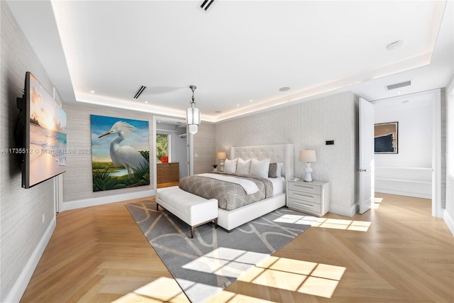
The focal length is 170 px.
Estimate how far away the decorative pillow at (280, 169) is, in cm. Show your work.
Endpoints: (280, 162), (279, 177)
Physical size ≈ 37.7 cm
Size in the image = √((280 - 279)² + (177 - 162)²) = 15 px
Depth = focal length · physical size / size in the image = 170 · 37.7 / 15 = 427.3 cm
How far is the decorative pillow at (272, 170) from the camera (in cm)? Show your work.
Endpoints: (273, 162), (272, 177)
Physical size ≈ 37.4 cm
Size in the image = √((273 - 272)² + (177 - 162)²) = 15 px
Depth = focal length · physical size / size in the image = 170 · 37.4 / 15 = 423.9 cm
